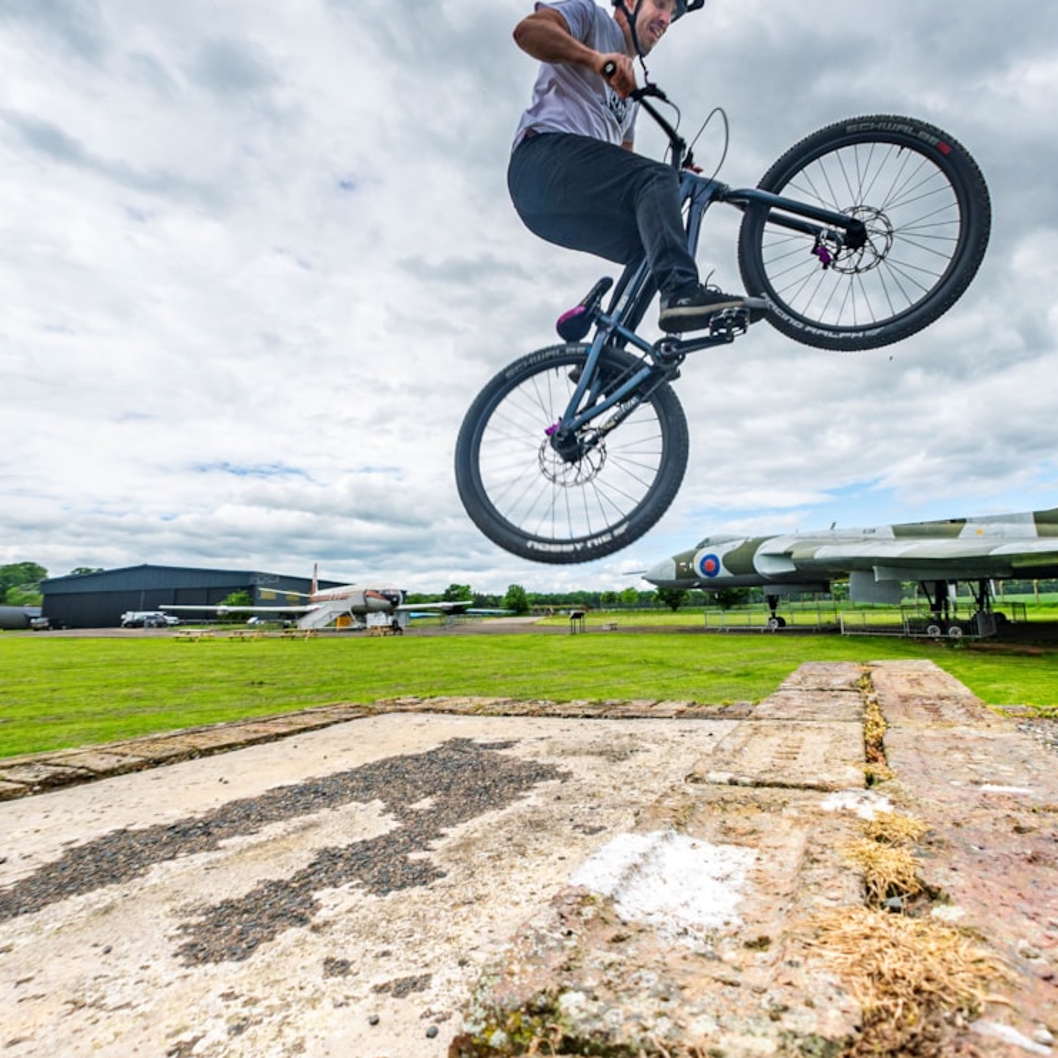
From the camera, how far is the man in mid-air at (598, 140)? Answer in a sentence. The man in mid-air at (598, 140) lies at roughly 279.9 centimetres from the camera.
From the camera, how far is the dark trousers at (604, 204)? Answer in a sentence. The dark trousers at (604, 204) lies at roughly 292.8 centimetres from the camera.
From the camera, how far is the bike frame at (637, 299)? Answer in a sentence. The bike frame at (637, 299) lies at roughly 304.8 centimetres from the camera.
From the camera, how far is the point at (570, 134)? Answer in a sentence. The point at (570, 134) lies at roughly 278.8 centimetres from the camera.
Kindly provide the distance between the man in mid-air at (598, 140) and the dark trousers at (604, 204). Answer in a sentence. Going straight from the man in mid-air at (598, 140) to the dark trousers at (604, 204) covers 19.1 centimetres.
